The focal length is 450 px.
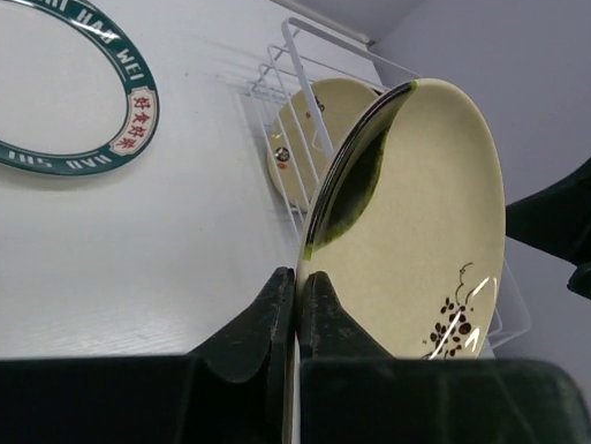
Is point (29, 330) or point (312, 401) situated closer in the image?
point (312, 401)

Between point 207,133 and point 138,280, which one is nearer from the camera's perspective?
point 138,280

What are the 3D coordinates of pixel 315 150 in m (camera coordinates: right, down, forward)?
(0.023, -0.080, 0.511)

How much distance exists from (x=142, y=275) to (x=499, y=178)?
28.2cm

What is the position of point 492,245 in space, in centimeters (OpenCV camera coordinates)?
(10.5, 1.2, 23.5)

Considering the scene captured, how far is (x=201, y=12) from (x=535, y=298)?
2.176ft

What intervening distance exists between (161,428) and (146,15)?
0.554 meters

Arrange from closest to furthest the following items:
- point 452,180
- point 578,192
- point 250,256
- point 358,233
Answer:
point 358,233, point 452,180, point 578,192, point 250,256

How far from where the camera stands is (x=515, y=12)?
0.742m

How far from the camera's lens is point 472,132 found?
0.202 metres

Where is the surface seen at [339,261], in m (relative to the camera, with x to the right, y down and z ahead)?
(0.017, 0.015, 0.168)

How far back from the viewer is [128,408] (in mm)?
32

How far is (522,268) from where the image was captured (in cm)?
73.6

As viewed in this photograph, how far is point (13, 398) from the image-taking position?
0.109 feet

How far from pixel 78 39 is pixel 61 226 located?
18.7 centimetres

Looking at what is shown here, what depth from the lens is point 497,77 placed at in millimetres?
766

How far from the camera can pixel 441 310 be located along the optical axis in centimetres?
22.3

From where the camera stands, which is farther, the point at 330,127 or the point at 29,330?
the point at 330,127

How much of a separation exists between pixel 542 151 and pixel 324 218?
700 mm

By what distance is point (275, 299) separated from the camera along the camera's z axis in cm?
11.4

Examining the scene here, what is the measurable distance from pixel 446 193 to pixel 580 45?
2.122 ft

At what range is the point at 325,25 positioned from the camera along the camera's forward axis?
82.9cm

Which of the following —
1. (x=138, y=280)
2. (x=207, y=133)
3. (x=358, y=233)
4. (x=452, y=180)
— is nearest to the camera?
(x=358, y=233)
